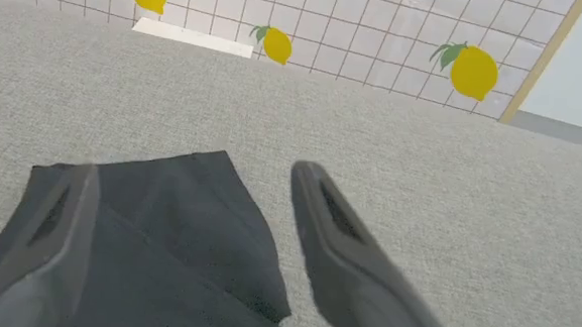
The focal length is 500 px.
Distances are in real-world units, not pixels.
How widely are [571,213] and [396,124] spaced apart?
114mm

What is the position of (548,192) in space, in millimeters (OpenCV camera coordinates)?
(159, 18, 357)

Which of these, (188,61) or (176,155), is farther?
(188,61)

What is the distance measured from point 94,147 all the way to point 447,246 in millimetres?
190

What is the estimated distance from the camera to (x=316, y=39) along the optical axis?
0.926 metres

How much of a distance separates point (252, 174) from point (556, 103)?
3.605ft

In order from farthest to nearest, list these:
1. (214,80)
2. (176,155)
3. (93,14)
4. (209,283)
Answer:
(93,14) → (214,80) → (176,155) → (209,283)

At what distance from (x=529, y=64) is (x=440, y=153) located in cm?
67.5

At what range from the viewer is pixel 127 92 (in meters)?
0.306

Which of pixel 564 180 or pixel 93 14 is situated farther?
pixel 93 14

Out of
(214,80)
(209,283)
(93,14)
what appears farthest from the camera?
(93,14)

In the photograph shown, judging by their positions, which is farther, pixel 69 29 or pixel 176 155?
pixel 69 29

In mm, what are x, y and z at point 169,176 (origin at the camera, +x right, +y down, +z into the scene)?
(-62, 6, 249)

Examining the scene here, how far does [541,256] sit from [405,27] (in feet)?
2.215

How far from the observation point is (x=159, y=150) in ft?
0.874

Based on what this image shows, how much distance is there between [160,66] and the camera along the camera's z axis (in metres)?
0.345

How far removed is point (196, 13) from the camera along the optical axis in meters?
0.903

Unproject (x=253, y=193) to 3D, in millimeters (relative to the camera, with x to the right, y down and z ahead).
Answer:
(-20, 15, 260)

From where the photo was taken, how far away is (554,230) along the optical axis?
0.322 metres

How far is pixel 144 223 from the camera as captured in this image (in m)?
0.223

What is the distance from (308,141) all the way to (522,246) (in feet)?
0.415

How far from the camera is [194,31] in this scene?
0.921 meters

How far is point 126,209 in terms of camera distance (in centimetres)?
22.4
